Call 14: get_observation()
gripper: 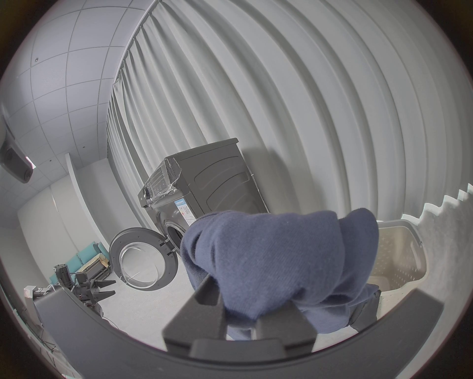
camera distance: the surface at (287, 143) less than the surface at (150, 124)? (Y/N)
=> Y.
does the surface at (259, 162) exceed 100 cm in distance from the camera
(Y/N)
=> N.
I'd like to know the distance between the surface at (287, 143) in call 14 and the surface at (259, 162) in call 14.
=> 20.8 cm.
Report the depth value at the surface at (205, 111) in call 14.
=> 79.7 cm.
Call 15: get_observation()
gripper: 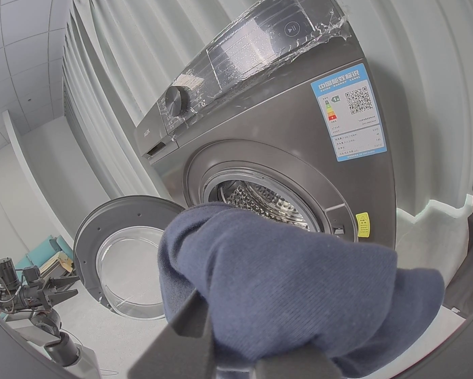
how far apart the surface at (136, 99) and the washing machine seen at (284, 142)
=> 140.4 cm.
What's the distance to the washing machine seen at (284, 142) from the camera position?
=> 24.8 cm.
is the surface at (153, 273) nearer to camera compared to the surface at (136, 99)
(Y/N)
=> Y.
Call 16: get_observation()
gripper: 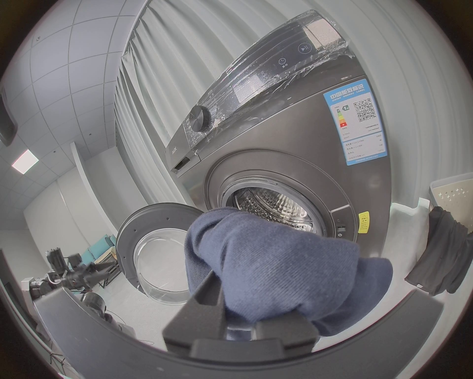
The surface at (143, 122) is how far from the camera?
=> 116.0 cm.
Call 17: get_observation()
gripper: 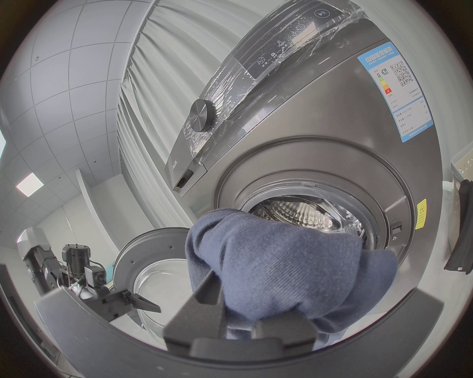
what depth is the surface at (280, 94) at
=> 13.2 cm.
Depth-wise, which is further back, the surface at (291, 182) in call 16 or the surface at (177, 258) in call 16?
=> The surface at (177, 258) in call 16.
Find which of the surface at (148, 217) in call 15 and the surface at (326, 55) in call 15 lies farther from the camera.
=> The surface at (148, 217) in call 15.
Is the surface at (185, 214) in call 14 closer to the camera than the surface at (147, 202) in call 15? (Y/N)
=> Y.
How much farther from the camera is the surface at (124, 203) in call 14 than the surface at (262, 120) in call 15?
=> 299.8 cm.
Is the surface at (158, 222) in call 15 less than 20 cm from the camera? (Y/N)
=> N.
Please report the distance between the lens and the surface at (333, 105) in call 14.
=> 46.2 cm.
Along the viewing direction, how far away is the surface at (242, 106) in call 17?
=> 16.1 cm.
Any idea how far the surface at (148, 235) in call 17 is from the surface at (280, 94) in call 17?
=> 41.2 cm.
